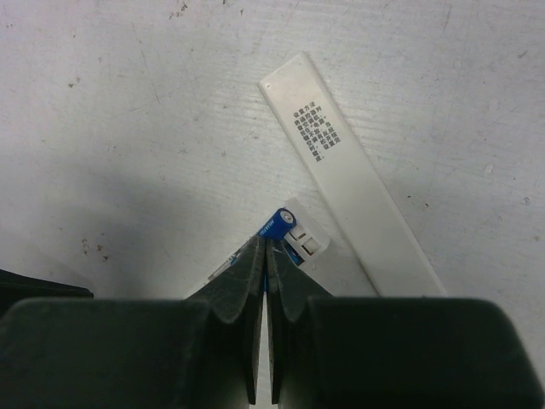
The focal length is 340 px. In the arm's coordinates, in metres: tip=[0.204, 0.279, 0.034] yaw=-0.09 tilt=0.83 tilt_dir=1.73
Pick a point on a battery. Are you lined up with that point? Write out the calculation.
Battery: pixel (283, 221)
Spot straight below the gripper: (280, 234)
Offset right in the image ≈ 0.007 m
Offset up in the image ≈ 0.010 m
Image right, in the arm's axes = (cos(yaw), sin(yaw)) = (cos(-0.09), sin(-0.09)) = (0.996, -0.090)
Image up, in the arm's axes = (-sin(yaw), cos(yaw)) = (0.090, 0.996)
Move = offset right × image right + offset up × image up = 0.007 × (0.996, -0.090) + 0.010 × (0.090, 0.996) = (0.008, 0.009) m
New position = tip + move = (0.204, 0.279) + (0.008, 0.009) = (0.212, 0.288) m
Distance to move = √(0.008² + 0.009²) = 0.012 m
Lined up (within 0.02 m)? 0.012 < 0.02, so yes
